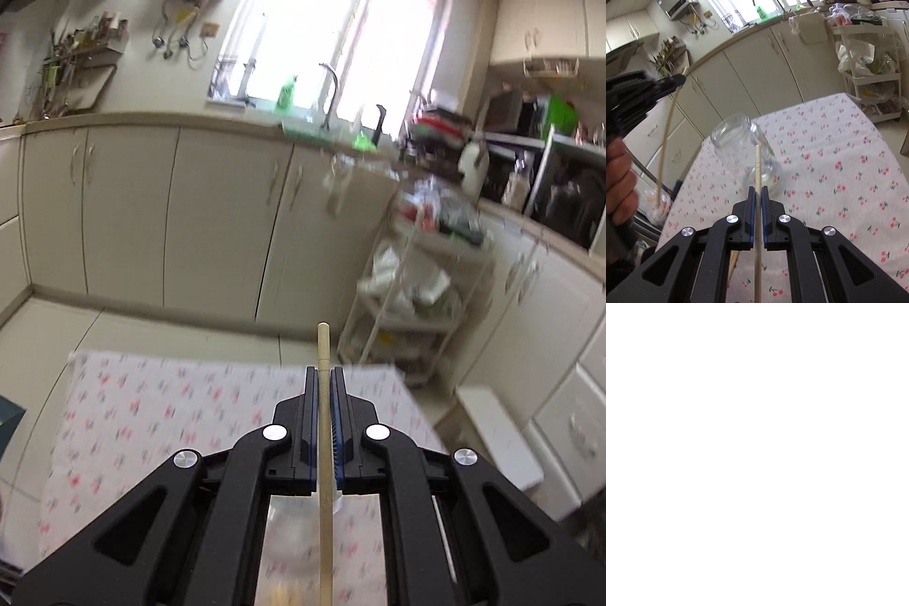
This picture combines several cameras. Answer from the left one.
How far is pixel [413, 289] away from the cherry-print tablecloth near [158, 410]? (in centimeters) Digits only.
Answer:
74.1
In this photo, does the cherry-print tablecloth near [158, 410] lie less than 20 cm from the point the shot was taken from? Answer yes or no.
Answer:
no
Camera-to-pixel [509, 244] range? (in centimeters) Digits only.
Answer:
78.7
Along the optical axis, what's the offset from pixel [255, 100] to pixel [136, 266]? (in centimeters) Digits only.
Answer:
-23.7
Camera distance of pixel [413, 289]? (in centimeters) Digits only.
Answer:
81.4
